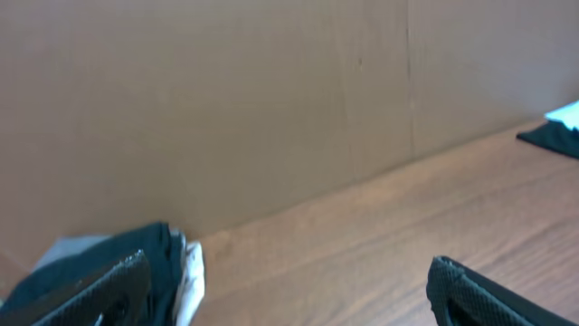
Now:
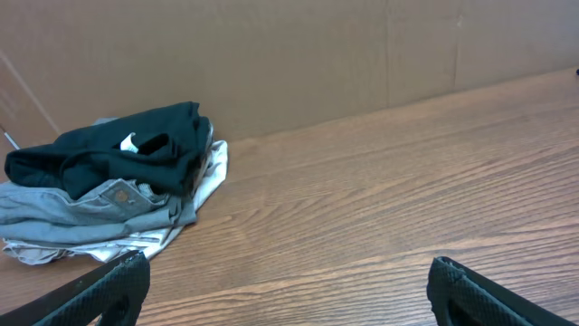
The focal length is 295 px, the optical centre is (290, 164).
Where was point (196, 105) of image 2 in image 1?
[166, 225]
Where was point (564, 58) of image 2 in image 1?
[503, 120]
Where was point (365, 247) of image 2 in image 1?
out of view
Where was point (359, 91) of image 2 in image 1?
[326, 173]
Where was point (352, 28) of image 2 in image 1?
[313, 122]
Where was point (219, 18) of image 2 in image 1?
[179, 131]
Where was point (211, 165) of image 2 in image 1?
[188, 280]
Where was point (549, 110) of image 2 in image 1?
[500, 188]
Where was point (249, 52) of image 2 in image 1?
[213, 156]
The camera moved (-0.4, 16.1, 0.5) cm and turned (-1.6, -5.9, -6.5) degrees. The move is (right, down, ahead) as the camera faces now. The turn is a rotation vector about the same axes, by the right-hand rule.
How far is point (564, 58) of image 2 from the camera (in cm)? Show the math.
Same point in image 1: (503, 120)
Lens distortion: small
With the camera's turn undone = (503, 120) rotated by (1.6, 5.9, 6.5) degrees = (559, 136)
Disparity in y = 136 − 58 = 78 px
Pixels from centre = 136 − 164 = -28 px
Depth = (focal length × move down − pixels from centre × move ahead) ÷ disparity = (295 × 16.1 − (-28) × 0.5) ÷ 78 = (4749.5 − (-14)) ÷ 78 = 4763.5 ÷ 78 = 61.1 cm
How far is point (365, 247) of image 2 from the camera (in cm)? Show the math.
Same point in image 1: out of view, so can't triangulate
Depth by eye ≈ 31.2 cm
